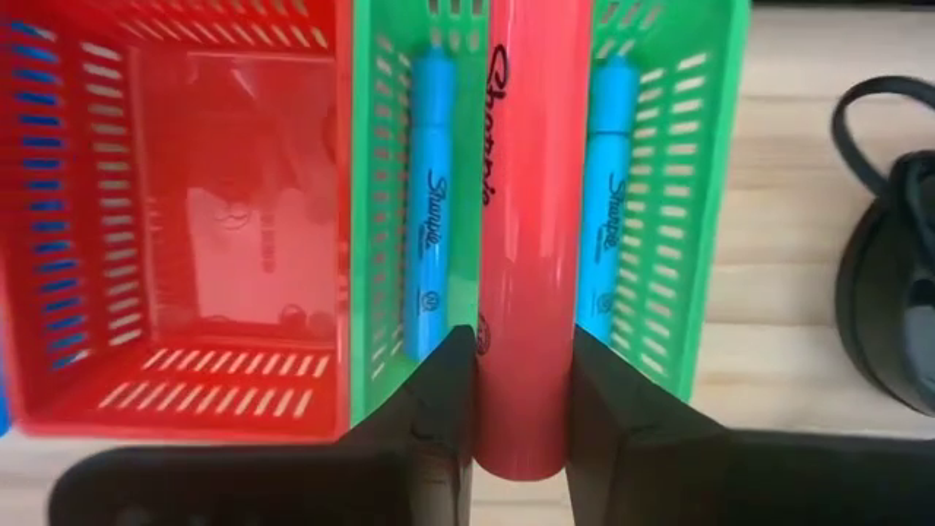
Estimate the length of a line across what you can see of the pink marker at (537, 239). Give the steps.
Physical span ≈ 1.7 cm
Edges: (483, 237), (578, 241)
Span in the image = √((578 - 483)² + (241 - 237)²) = 95 px
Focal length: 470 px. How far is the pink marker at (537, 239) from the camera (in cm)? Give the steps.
Distance from the camera = focal length · physical span / span in the image = 470 · 1.7 / 95 = 8.4 cm
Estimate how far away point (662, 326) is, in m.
0.169
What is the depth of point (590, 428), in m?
0.072
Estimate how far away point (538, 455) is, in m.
0.085
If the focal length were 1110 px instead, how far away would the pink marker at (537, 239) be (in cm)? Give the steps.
Distance from the camera = focal length · physical span / span in the image = 1110 · 1.7 / 95 = 19.9 cm
